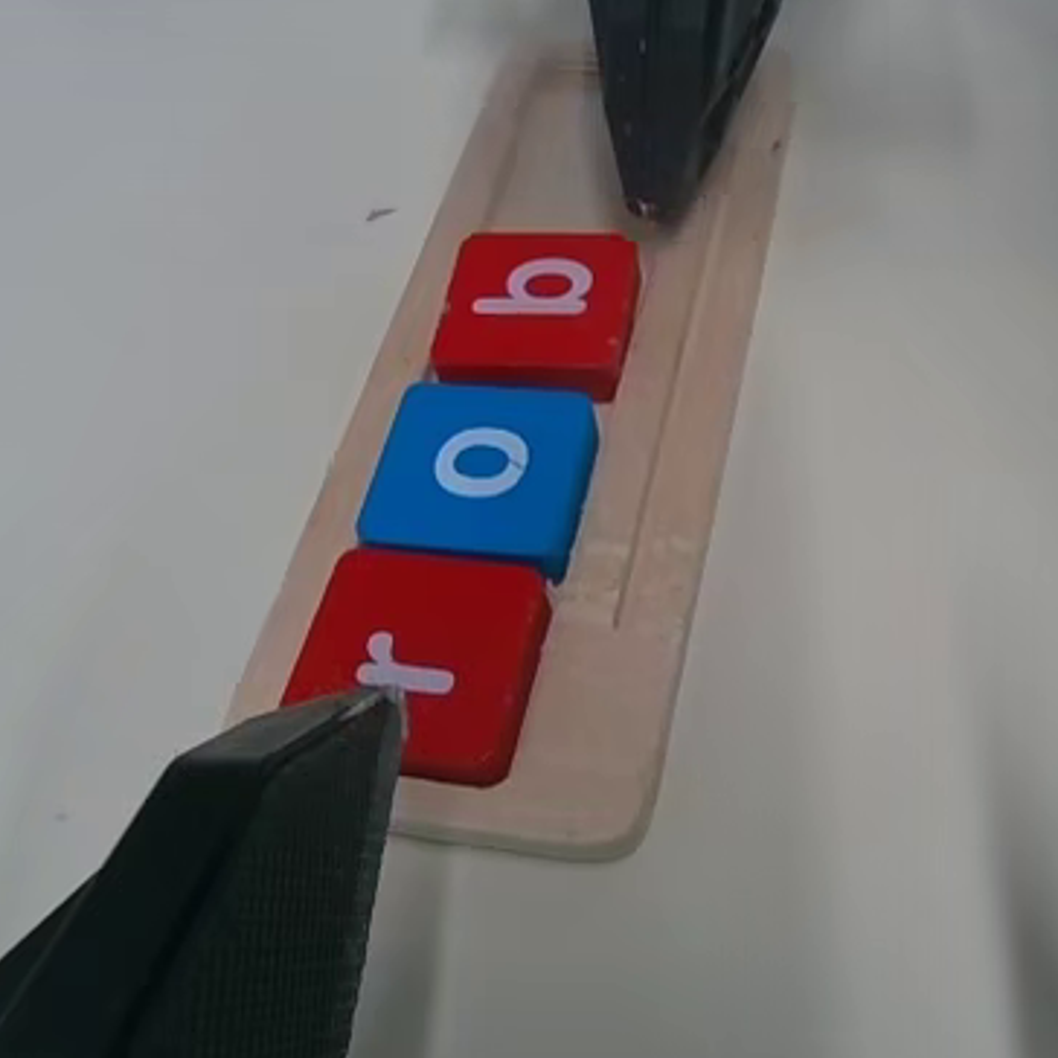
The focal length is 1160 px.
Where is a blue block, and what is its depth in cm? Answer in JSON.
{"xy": [486, 466], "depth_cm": 17.0}
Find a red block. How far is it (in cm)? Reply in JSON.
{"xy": [539, 306], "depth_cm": 18.7}
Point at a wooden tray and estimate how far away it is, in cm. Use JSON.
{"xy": [576, 794], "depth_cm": 14.7}
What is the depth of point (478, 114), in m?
0.227
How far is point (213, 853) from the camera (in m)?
0.069
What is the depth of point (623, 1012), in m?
0.136
